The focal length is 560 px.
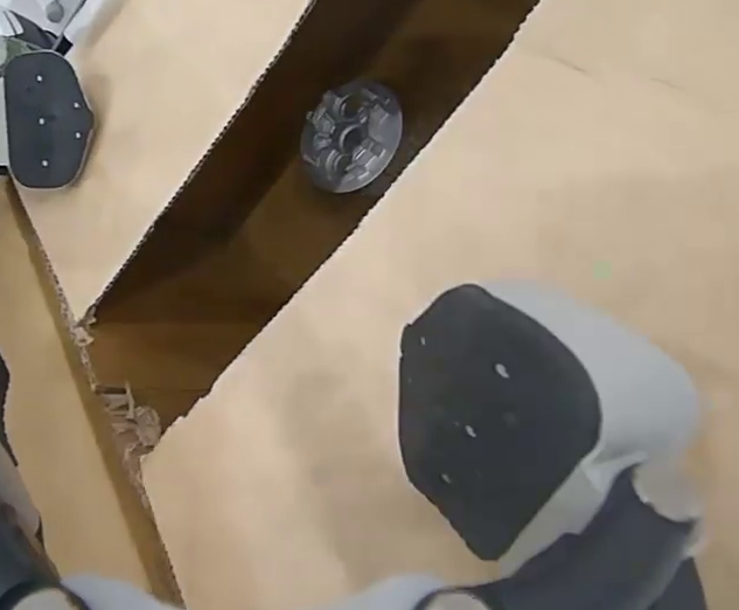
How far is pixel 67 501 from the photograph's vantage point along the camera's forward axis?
196mm

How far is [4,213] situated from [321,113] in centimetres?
16.4

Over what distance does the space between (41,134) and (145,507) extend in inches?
6.08

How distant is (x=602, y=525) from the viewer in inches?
2.99

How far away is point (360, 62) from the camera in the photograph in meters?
0.261

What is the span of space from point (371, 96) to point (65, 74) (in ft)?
0.453

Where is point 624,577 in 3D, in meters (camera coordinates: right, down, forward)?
(0.028, 0.031, 0.072)

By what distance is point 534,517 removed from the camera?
0.278 feet

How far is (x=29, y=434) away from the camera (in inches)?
8.29

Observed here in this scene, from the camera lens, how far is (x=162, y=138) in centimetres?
19.8

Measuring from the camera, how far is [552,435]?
84 millimetres

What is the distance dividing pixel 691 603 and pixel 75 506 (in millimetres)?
183

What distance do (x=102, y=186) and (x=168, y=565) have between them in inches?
5.49

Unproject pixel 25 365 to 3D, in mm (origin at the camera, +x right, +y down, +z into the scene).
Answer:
(-142, 29, 220)

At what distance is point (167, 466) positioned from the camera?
17.7cm

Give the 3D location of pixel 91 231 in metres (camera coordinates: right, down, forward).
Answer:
(-0.114, -0.026, 0.217)

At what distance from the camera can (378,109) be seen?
26.0 centimetres
